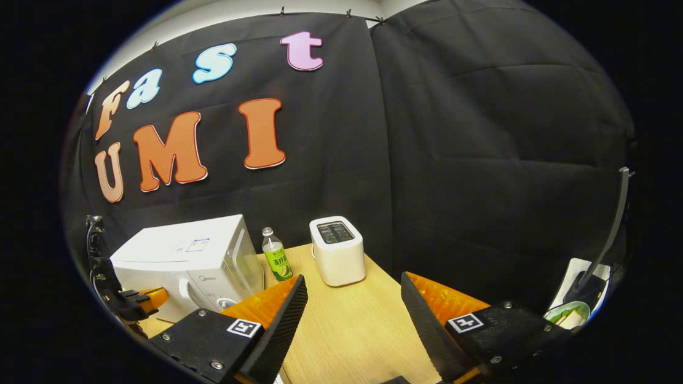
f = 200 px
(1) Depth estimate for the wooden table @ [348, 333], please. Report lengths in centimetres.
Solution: 33.5 centimetres.
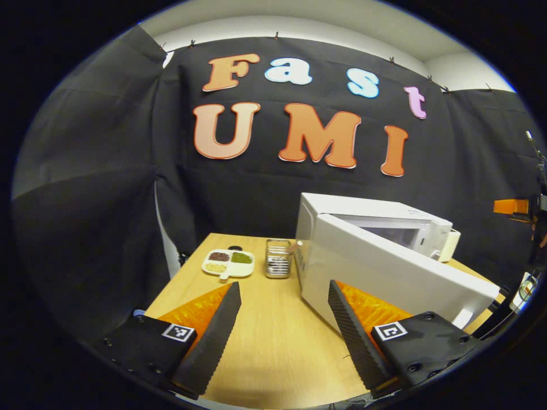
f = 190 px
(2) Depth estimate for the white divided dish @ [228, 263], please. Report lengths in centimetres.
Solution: 55.3 centimetres.
